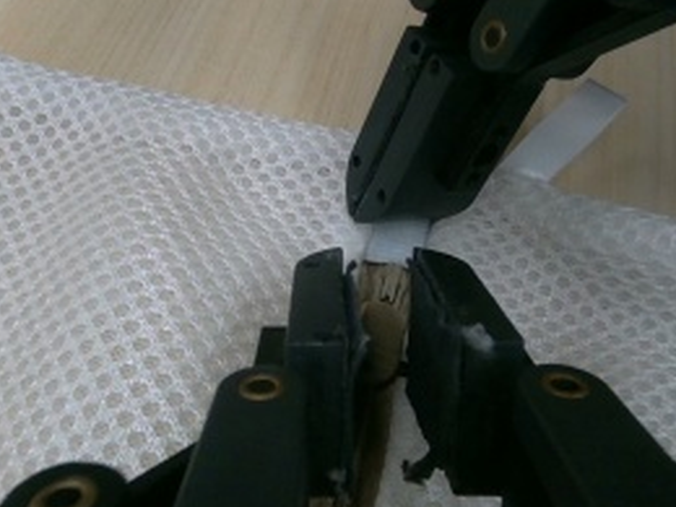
Tell me the distance between the surface at (x=154, y=204) and the tan zipper near (x=380, y=302). (in millimetres) Answer: 55 millimetres
How far are the surface at (x=536, y=201) and the surface at (x=396, y=396) from each other in millimetres? Answer: 55 millimetres
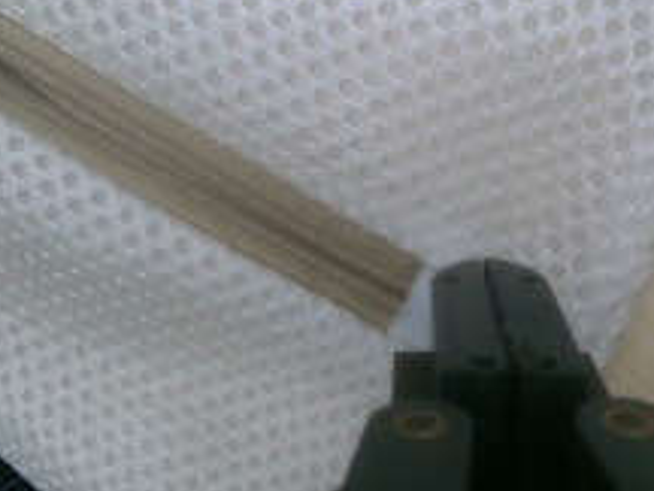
Tell me the distance between the surface at (x=225, y=186) and the zipper near (x=131, y=150). (in millimetres) Answer: 16 millimetres
How far are the surface at (x=31, y=134) and the surface at (x=398, y=377) from each other in millimetres? Answer: 70 millimetres
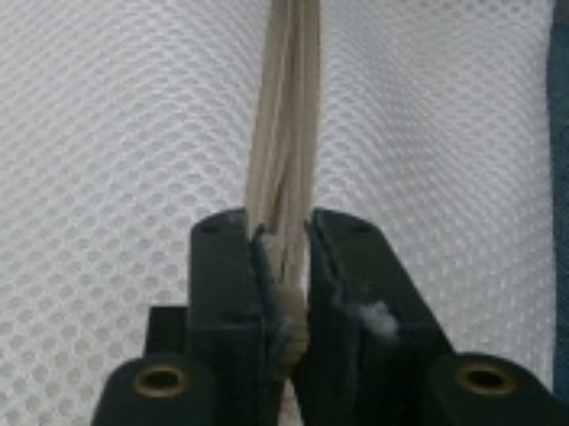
Tell me the distance between the zipper near (x=282, y=108) and the surface at (x=282, y=4). (in millimetres) Answer: 36 millimetres
How far are the surface at (x=473, y=324) and the surface at (x=88, y=24) from each other in millimetres? Answer: 123 millimetres
